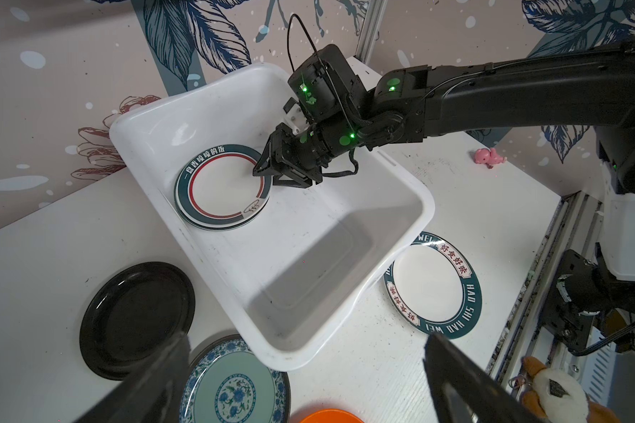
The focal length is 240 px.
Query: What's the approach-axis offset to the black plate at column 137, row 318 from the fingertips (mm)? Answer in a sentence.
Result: The axial distance from the jaws to the black plate at column 137, row 318 is 195 millimetres.
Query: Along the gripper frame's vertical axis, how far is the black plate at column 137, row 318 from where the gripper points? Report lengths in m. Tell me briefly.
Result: It's 0.22 metres down in the gripper's frame.
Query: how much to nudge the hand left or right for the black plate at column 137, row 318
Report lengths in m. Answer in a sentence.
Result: The off-center distance of the black plate at column 137, row 318 from the gripper centerline is 0.25 metres to the left.
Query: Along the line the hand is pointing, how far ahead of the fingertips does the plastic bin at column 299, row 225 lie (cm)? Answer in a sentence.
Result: In the gripper's forward direction, the gap from the tips to the plastic bin at column 299, row 225 measures 35 centimetres.
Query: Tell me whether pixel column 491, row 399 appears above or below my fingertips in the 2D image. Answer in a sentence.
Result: In the 2D image, pixel column 491, row 399 is below the fingertips.
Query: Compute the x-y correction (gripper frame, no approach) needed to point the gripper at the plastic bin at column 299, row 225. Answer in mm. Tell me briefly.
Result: You'd move 8 millimetres to the left and 159 millimetres down.
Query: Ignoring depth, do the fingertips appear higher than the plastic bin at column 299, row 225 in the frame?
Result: No.
